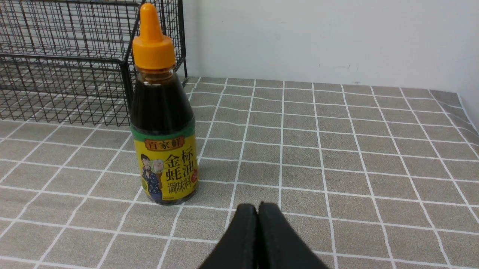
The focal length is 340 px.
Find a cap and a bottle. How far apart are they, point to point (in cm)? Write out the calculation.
Cap: pixel (153, 48), depth: about 25.6 cm
Bottle: pixel (162, 117), depth: about 28.0 cm
Offset in the image plane: about 5.0 cm
Depth offset = 28.0 - 25.6 = 2.4 cm
Straight-line distance = sqrt(offset in the image plane^2 + depth offset^2) = sqrt(5.0^2 + 2.4^2) = 5.5 cm
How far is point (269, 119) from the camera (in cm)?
47.9
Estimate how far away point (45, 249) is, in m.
0.290
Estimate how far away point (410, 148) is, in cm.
43.6
